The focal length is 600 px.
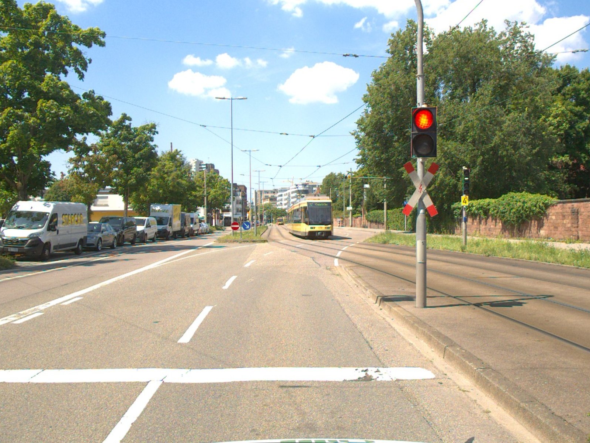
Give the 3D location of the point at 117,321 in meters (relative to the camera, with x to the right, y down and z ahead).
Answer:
(-2.66, 1.43, 8.93)

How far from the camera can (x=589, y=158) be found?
73187 mm

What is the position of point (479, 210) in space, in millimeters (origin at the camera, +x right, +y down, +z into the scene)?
(12902, -736, 41531)

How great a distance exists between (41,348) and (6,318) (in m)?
2.61

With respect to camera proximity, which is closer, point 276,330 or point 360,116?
point 276,330

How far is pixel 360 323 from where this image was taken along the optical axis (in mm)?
8667

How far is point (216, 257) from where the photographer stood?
2412 centimetres

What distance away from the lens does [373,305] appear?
1051 centimetres

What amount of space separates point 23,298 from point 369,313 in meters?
7.08

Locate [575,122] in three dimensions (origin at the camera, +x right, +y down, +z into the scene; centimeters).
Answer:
(3492, -1171, 7398)

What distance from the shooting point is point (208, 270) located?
17971mm

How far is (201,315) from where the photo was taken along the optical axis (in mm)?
9535

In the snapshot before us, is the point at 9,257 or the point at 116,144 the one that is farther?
the point at 116,144

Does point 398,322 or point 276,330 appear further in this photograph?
point 398,322

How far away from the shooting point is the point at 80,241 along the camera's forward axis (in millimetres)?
30049

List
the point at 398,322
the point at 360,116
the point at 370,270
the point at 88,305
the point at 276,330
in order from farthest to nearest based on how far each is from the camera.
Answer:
1. the point at 360,116
2. the point at 370,270
3. the point at 88,305
4. the point at 398,322
5. the point at 276,330

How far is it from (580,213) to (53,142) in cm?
2661

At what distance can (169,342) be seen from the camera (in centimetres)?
744

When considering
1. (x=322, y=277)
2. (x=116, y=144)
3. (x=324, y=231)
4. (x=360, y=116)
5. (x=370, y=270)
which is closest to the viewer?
(x=322, y=277)

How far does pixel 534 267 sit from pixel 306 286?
24.5 feet

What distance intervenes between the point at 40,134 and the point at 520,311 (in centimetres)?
2579

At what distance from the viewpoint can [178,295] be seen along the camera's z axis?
12.2 m

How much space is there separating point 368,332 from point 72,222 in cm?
2359
